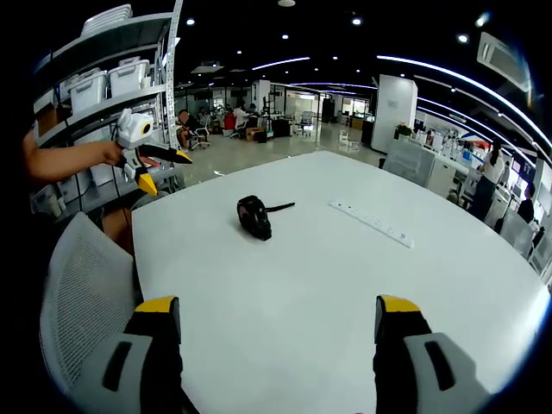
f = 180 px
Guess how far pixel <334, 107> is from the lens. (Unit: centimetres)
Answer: Approximately 516.2 centimetres.
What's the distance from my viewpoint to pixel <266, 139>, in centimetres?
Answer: It's 450.3 centimetres away.
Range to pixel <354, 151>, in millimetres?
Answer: Around 4216 millimetres.
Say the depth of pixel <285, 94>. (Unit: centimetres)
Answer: Its depth is about 510.0 centimetres.
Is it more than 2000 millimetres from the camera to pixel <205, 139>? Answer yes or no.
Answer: yes
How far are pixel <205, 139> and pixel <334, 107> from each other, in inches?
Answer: ~165.0 inches
